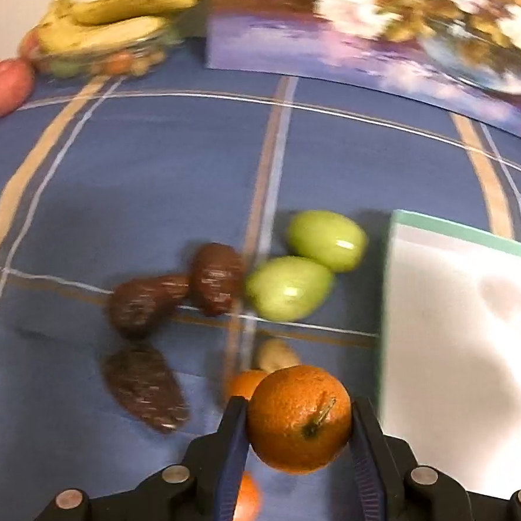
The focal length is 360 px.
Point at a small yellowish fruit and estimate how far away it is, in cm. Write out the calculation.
Location: (277, 355)
Edges: (255, 359), (292, 349)
Size in pixels = √((292 - 255)² + (359 - 349)²) = 38 px
Real size ≈ 2.1 cm
Depth = focal length × real size / size in pixels = 360 × 2.1 / 38 = 19.9 cm
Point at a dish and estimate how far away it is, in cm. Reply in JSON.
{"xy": [86, 64], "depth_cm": 29.7}
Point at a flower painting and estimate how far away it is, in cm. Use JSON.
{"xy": [436, 15], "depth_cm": 26.1}
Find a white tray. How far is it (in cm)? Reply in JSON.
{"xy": [494, 244], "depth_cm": 24.8}
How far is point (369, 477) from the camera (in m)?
0.082
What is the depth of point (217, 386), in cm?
20.4
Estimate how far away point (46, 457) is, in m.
0.168
